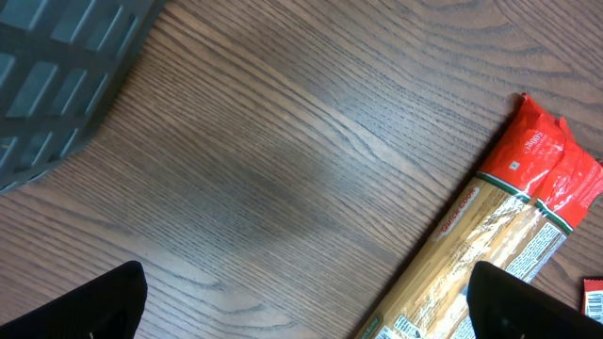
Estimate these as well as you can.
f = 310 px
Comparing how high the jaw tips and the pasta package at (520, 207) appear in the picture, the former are lower.
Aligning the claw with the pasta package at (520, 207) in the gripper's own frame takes 16 cm right and 5 cm down.
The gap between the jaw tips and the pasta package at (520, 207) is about 20 cm.
